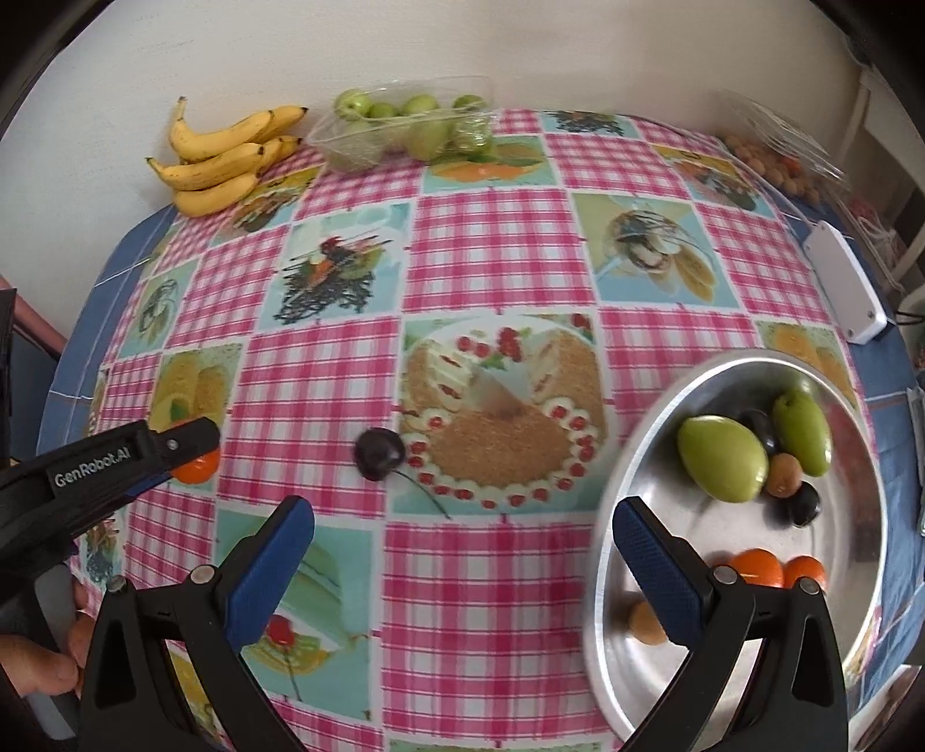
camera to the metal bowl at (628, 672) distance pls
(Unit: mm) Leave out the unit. 116
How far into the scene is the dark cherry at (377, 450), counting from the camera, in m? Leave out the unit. 0.166
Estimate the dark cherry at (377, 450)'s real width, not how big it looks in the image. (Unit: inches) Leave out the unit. 1.1
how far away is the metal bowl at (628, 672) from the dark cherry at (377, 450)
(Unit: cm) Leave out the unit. 16.7
